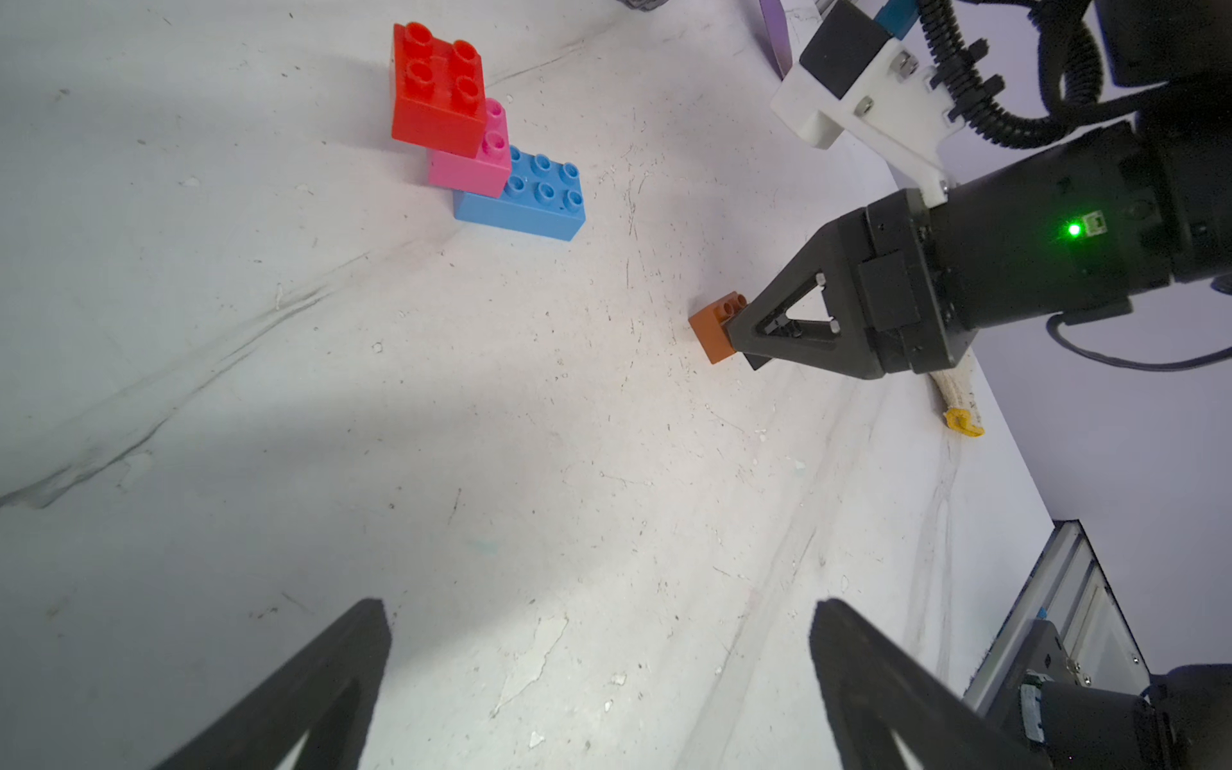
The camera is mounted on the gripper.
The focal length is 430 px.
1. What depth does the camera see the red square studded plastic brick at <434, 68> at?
Approximately 15.9 centimetres.
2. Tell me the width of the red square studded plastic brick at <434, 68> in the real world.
I'd say 3.2 centimetres.
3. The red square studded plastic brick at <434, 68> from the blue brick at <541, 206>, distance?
Straight line: 7.0 centimetres.
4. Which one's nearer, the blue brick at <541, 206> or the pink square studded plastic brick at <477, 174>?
The pink square studded plastic brick is nearer.
